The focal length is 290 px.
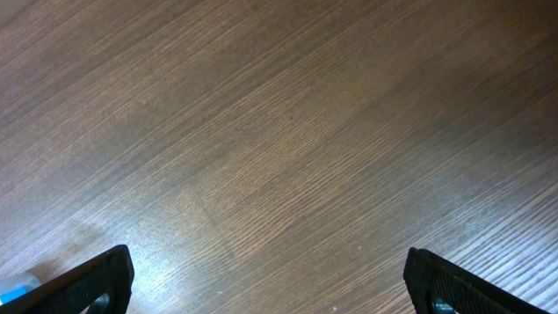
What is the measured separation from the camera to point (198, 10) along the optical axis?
322 millimetres

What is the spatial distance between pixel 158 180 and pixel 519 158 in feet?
1.241

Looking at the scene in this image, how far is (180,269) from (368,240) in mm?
200

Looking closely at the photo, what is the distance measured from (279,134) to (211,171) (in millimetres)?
84

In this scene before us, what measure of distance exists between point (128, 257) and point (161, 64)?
27.9cm

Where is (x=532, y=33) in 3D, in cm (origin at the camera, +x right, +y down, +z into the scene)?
(26.5, -12.9, 29.8)

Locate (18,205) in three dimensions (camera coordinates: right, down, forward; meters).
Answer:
(-0.295, 0.055, 0.318)

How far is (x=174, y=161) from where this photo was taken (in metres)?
0.311

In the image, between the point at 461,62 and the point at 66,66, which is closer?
the point at 461,62

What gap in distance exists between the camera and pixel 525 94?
0.294 meters

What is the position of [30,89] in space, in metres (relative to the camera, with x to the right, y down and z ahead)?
(-0.291, -0.079, 0.327)

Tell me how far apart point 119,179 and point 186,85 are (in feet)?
0.422

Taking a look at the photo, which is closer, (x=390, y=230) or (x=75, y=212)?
(x=390, y=230)

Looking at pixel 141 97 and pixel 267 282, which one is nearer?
pixel 267 282

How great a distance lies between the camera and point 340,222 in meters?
0.296

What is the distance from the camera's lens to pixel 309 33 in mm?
312

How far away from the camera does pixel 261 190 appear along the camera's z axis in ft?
0.994

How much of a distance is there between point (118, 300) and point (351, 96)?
275 mm

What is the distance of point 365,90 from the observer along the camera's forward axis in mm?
304

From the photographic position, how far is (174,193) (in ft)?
1.011

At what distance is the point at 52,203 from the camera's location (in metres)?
0.315
